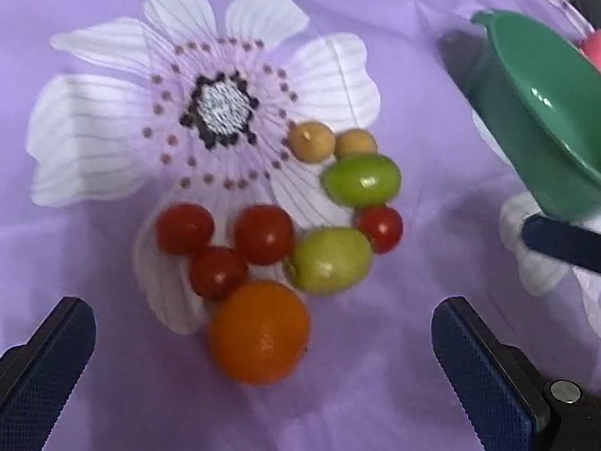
Would the camera flash's light be stronger by the time it reached the green fruit near (357, 182) than at the orange fruit near (259, 333)? Answer in JSON.
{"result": "no"}

Which side of the orange fruit near (259, 333), left or right from the camera's view, can a gripper come in from sideways with no risk of bumping the green fruit near (357, 182)? Answer in JSON.
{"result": "left"}

After img = np.fliplr(img), which side of the orange fruit near (259, 333) is the green fruit near (357, 182) on, left or right? Answer in JSON.
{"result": "left"}

Was the camera aimed too far right to have the green bowl near (573, 163) centred? Answer in JSON.
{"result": "no"}

Would taping a card over the right half of the image leave the green bowl near (573, 163) mostly uncovered? Answer in JSON.
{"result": "no"}

